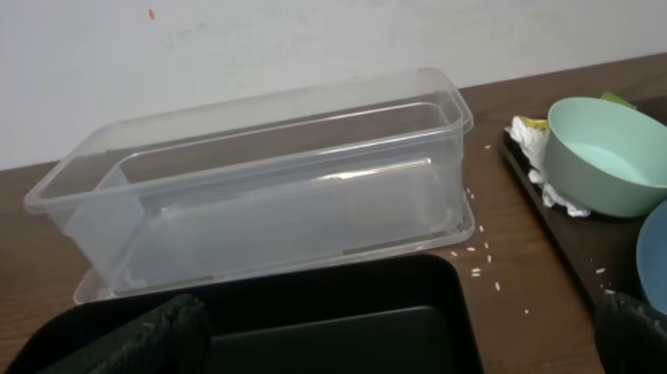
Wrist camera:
**Question:** What is the projected distance from the fingertips to the black tray near (349,334) along the approach direction? Roughly is fine. Tell me briefly.
**Answer:** Approx. 136 mm.

**Question:** How far are the pincers' tips from the mint-green bowl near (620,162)? Roughly is fine. Answer in a sentence.
**Answer:** That's about 360 mm.

**Question:** What left-right and up-down translation of the end effector aligns it with the black tray near (349,334), leaving depth alone? Roughly is fine. Reply in plain English.
**Answer:** 32 mm to the left and 151 mm down to line up with the black tray near (349,334).

